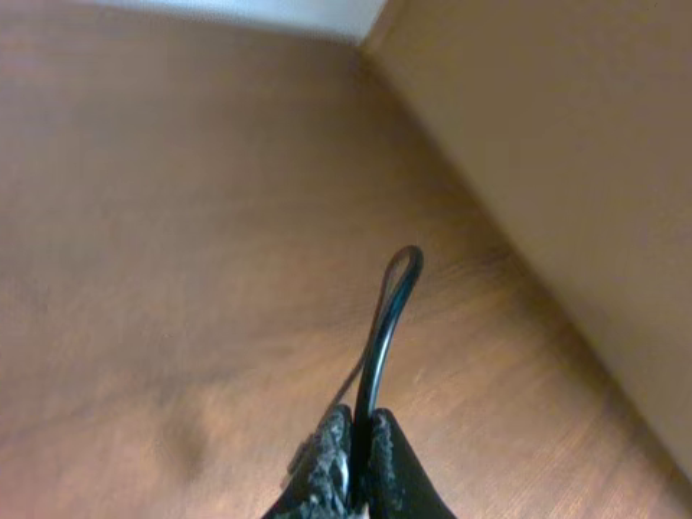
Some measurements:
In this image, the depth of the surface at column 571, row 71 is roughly five hundred twenty-one millimetres.
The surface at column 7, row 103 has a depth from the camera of three hundred sixty-one millimetres.
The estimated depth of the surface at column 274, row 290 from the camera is three hundred eighty millimetres.
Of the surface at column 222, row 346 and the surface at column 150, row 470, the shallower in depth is the surface at column 150, row 470.
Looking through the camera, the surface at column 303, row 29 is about six hundred fifty-five millimetres away.
